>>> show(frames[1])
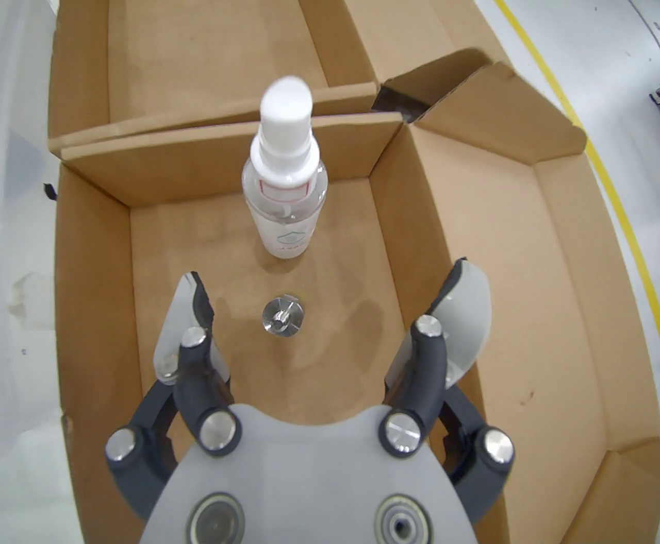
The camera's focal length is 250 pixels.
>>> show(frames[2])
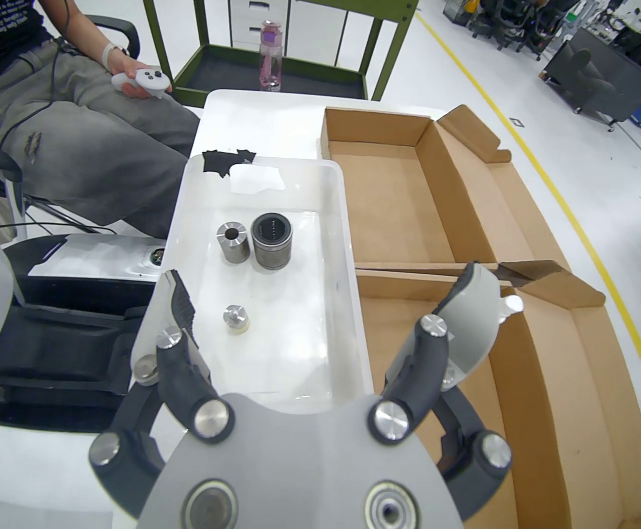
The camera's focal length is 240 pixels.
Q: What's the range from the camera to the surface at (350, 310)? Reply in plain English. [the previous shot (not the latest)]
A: 20.2 cm, roughly.
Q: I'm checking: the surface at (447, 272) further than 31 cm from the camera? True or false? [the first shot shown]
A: false
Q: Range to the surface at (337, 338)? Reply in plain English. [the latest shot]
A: The surface at (337, 338) sits about 29.1 cm away.
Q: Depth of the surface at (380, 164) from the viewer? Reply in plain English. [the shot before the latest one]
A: Its depth is about 20.1 cm.
